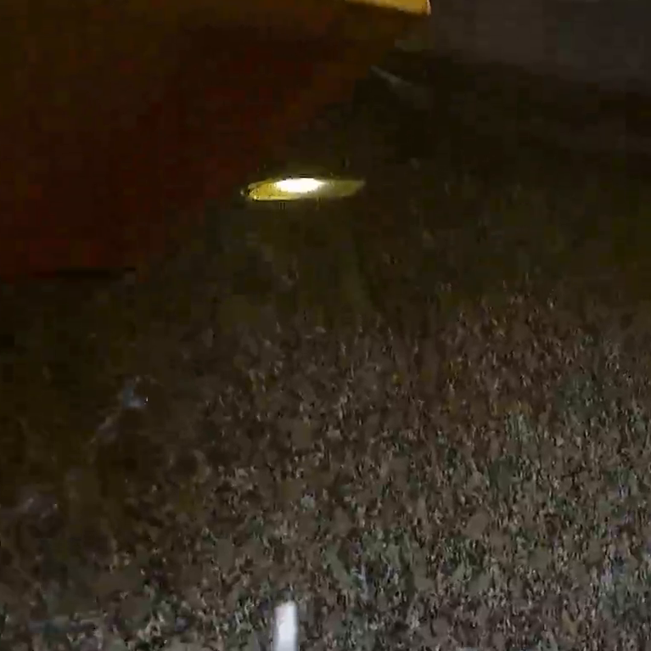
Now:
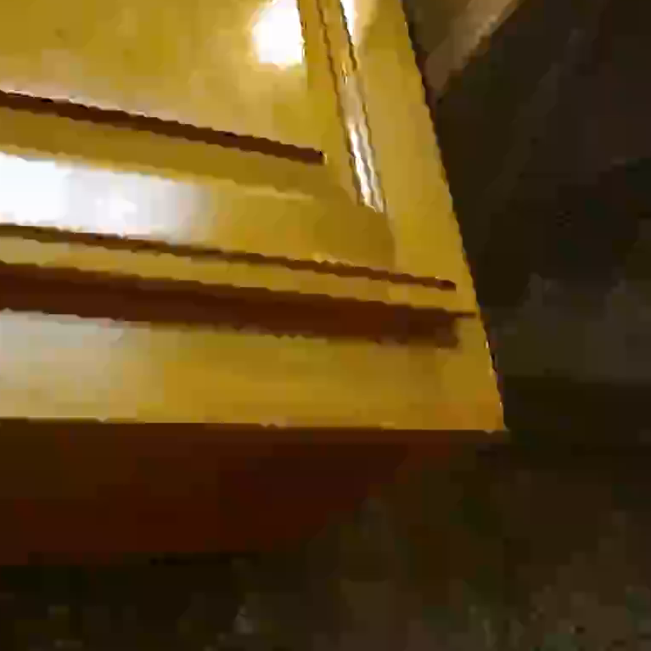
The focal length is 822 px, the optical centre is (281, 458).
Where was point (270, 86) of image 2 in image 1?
out of view
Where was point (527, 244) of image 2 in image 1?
out of view
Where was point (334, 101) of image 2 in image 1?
out of view
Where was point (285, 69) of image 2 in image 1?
out of view
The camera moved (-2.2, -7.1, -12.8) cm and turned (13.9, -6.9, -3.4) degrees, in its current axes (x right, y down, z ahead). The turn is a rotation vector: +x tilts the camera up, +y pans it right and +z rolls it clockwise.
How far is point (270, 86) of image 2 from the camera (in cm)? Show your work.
Same point in image 1: out of view, so can't triangulate
Estimated depth ~ 40.9 cm
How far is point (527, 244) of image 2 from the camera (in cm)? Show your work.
Same point in image 1: out of view, so can't triangulate
Estimated depth ~ 65.7 cm
